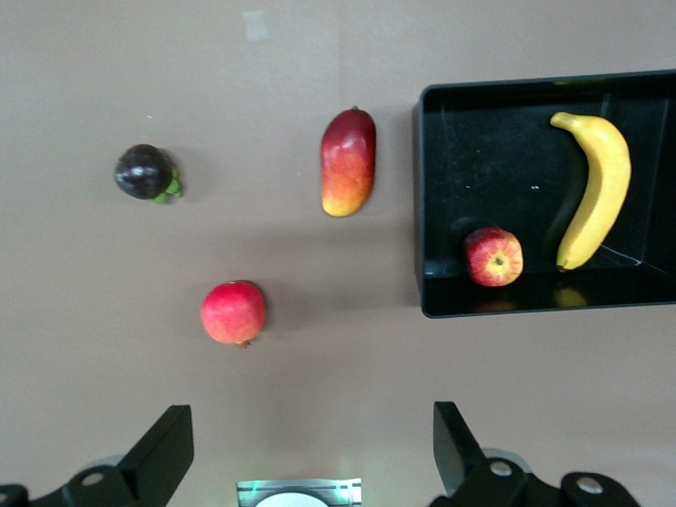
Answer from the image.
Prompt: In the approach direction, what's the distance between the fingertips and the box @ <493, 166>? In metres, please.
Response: 0.348 m

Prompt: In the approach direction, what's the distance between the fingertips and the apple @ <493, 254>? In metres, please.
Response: 0.313 m

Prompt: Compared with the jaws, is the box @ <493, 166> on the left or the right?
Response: Right

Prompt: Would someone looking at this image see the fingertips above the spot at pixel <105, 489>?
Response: Yes

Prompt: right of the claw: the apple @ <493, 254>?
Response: Yes

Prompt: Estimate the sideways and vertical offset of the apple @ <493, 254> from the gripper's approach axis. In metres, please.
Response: 0.186 m right, 0.040 m up

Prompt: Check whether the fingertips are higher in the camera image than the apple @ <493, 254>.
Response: No

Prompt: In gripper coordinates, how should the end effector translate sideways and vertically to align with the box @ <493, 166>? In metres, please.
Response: 0.196 m right, 0.144 m up

